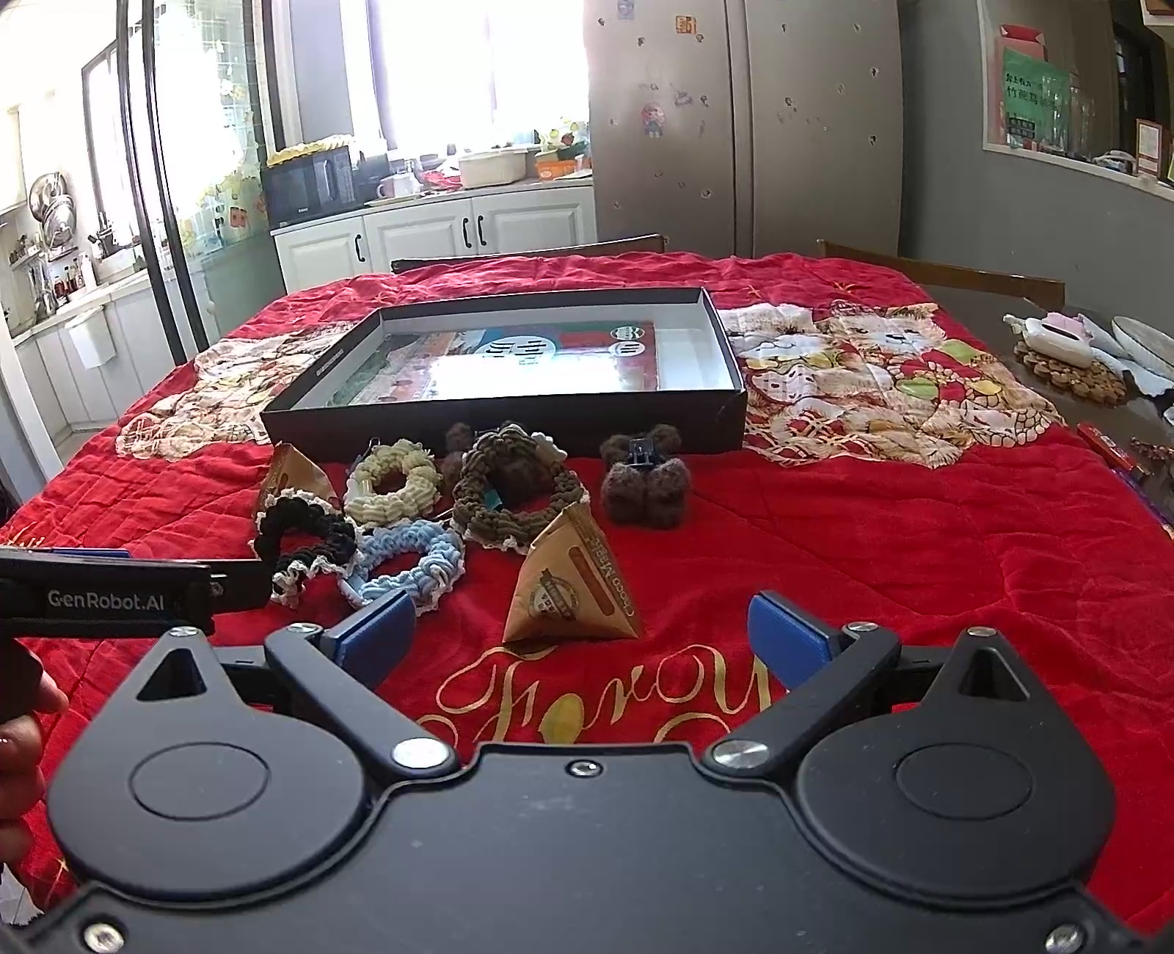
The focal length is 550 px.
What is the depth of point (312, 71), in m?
1.792
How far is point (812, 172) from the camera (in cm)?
128.5
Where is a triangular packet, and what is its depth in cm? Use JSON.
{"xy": [573, 588], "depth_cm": 20.5}
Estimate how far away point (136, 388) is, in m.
2.140
